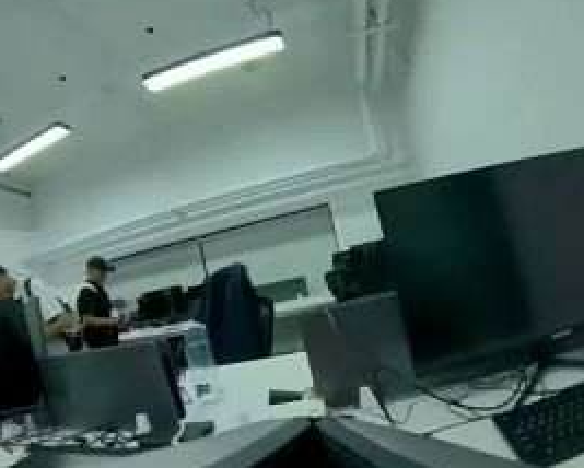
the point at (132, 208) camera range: 3.9 m
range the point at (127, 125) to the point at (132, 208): 1.0 m
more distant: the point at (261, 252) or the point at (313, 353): The point at (261, 252)
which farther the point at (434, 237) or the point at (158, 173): The point at (158, 173)
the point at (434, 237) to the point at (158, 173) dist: 3.8 m
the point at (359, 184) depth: 3.7 m
